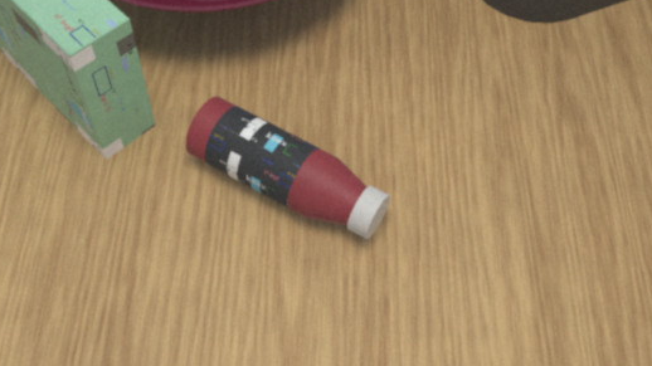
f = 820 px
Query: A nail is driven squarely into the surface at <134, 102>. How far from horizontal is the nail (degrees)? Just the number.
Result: 0
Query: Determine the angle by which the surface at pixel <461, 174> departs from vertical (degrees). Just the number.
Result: 90
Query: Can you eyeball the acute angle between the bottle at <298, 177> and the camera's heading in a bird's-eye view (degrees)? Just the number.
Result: 62
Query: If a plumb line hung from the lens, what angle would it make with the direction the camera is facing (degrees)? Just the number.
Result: 32
